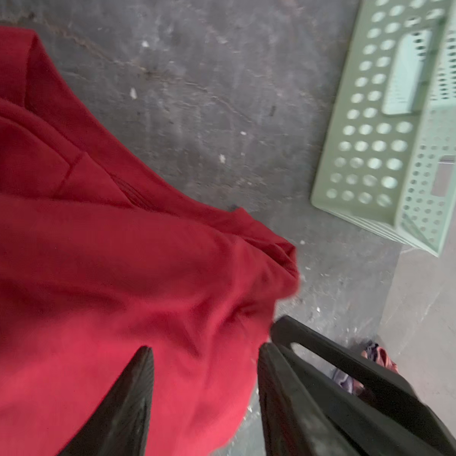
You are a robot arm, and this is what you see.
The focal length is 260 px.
<question>Test item: indicate whether the red t-shirt at (20, 257) is located left or right of the gripper.</question>
<answer>left</answer>
<question>What's the image-vertical offset of the red t-shirt at (20, 257) from the gripper's line in the wrist camera?</question>
<answer>28mm up</answer>
<question>How much reach is still needed along the approach axis to get level with the red t-shirt at (20, 257)?</question>
<answer>roughly 25mm</answer>
